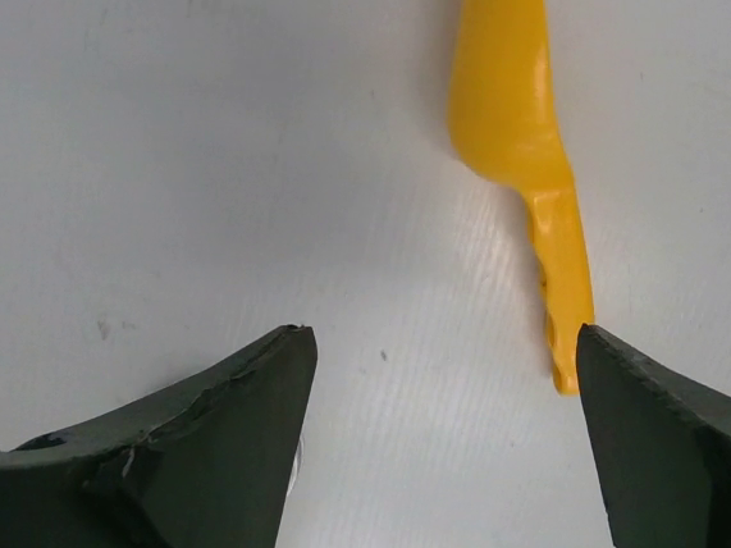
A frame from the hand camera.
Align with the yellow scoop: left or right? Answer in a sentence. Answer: In this image, the yellow scoop sits on the gripper's right.
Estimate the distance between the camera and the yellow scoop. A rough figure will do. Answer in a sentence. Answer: The camera is separated from the yellow scoop by 219 millimetres.
